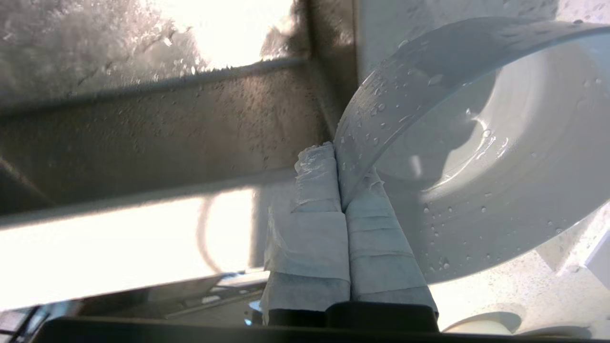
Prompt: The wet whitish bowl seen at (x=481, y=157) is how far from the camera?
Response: 16.3 cm

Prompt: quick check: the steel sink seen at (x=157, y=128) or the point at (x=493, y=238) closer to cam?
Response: The point at (x=493, y=238)

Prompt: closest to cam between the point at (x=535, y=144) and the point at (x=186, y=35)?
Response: The point at (x=535, y=144)

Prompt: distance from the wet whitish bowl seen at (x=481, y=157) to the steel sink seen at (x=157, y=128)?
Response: 30.4 cm

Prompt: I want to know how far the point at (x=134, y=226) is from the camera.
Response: 25.0 cm

